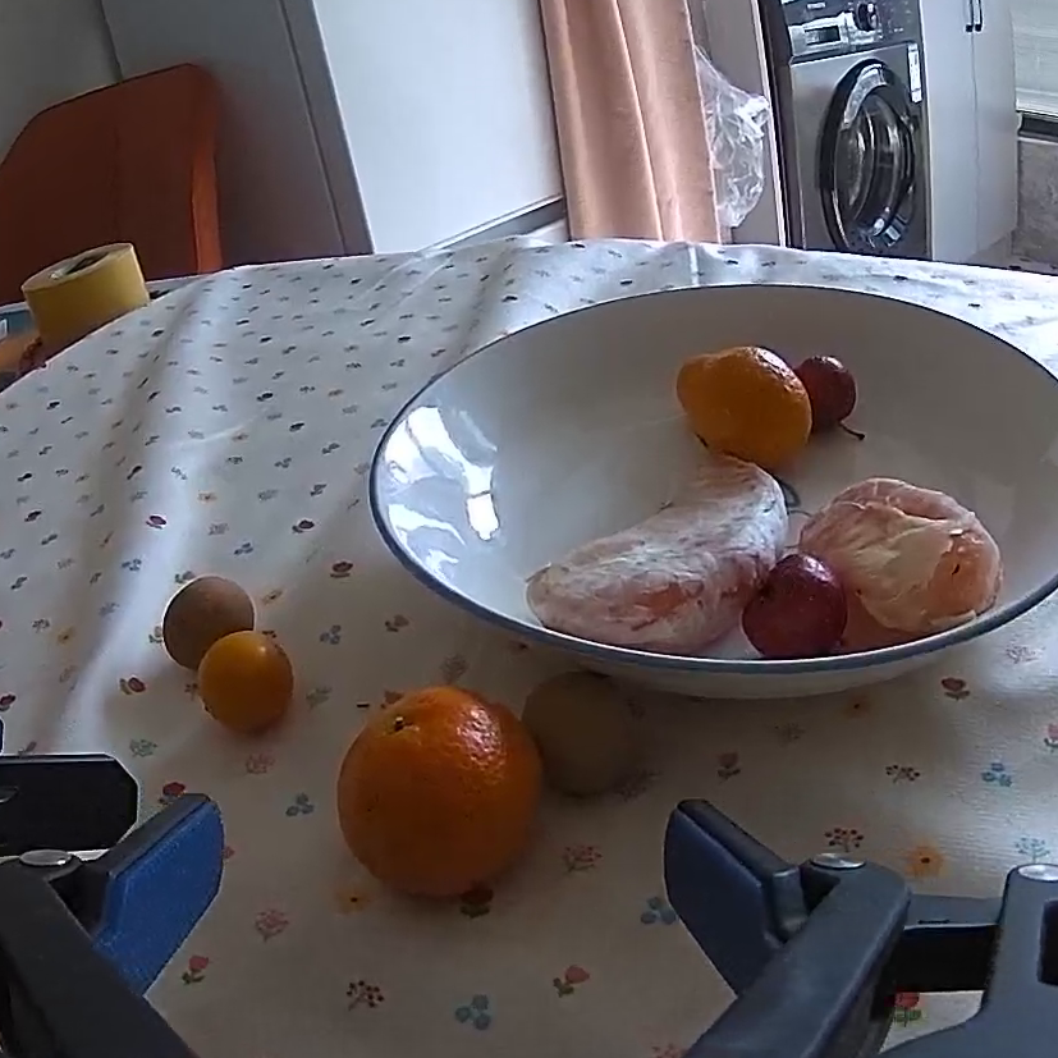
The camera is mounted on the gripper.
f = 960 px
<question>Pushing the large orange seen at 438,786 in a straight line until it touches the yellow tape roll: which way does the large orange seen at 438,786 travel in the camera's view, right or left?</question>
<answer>left</answer>
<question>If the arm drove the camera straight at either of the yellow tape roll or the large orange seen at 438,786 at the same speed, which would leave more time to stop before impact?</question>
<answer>the yellow tape roll</answer>
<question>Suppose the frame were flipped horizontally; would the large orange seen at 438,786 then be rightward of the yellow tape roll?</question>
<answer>no</answer>
